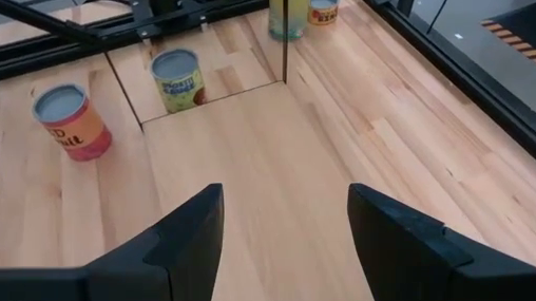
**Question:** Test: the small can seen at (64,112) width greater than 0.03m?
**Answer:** Yep

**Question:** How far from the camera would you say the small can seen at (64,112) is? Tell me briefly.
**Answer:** The z-distance from the camera to the small can seen at (64,112) is 41cm.

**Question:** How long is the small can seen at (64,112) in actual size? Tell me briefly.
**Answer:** The longest measurement of the small can seen at (64,112) is around 10cm.

